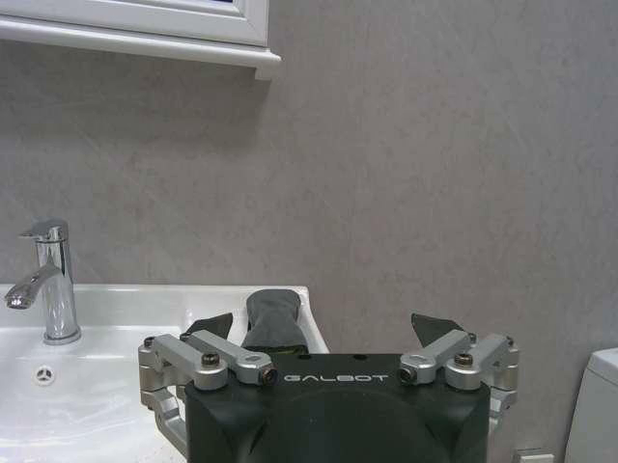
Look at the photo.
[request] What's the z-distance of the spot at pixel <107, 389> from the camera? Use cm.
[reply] 54.4
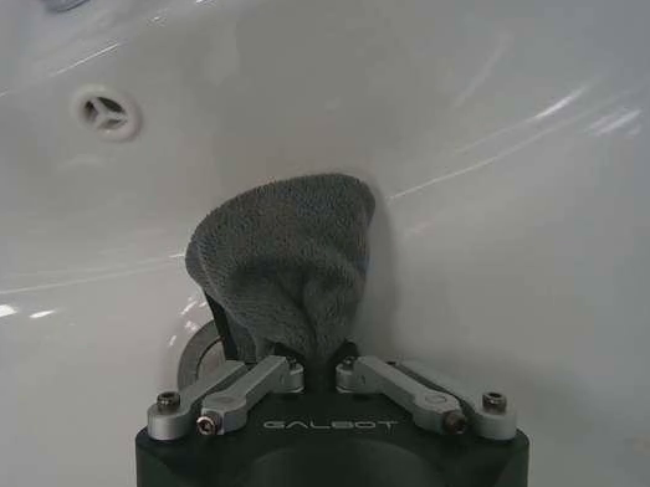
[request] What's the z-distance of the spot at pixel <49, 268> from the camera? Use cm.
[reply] 26.1
